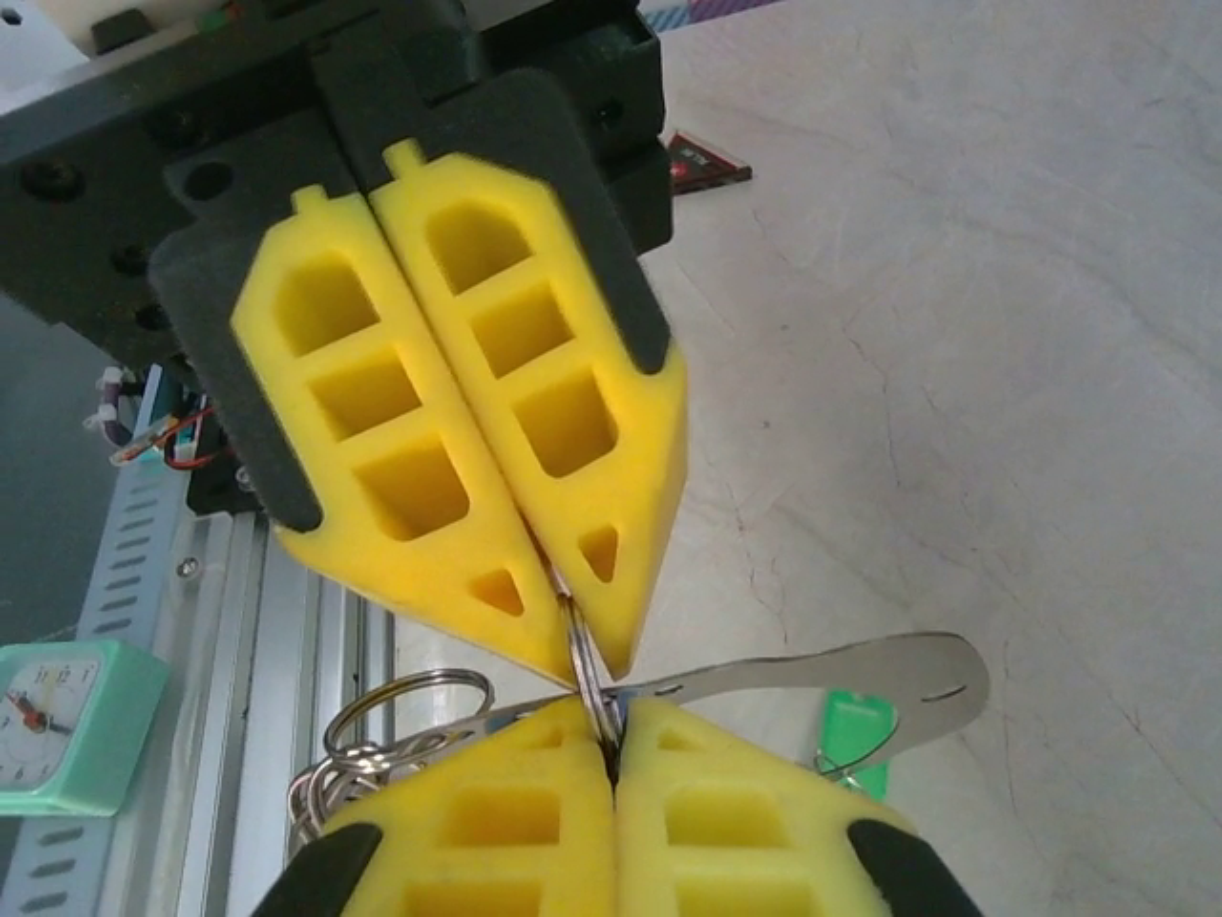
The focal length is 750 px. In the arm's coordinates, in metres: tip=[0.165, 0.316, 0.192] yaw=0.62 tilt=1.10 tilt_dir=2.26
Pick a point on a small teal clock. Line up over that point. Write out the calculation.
Small teal clock: pixel (79, 702)
Spot straight below the gripper: (688, 908)
Offset right in the picture ≈ -0.224 m
Offset up in the picture ≈ 0.068 m
Picture right, in the arm's axes = (cos(yaw), sin(yaw)) = (cos(0.62), sin(0.62)) = (0.814, 0.581)
Picture up, in the arm's axes = (-sin(yaw), cos(yaw)) = (-0.581, 0.814)
Move = offset right × picture right + offset up × picture up = -0.224 × (0.814, 0.581) + 0.068 × (-0.581, 0.814) = (-0.222, -0.075) m
Target = tip + move = (0.165, 0.316) + (-0.222, -0.075) = (-0.057, 0.241) m
Length of the move = √((-0.222)² + (-0.075)²) = 0.234 m
Lined up already (within 0.02 m)? 0.234 ≥ 0.02, so no
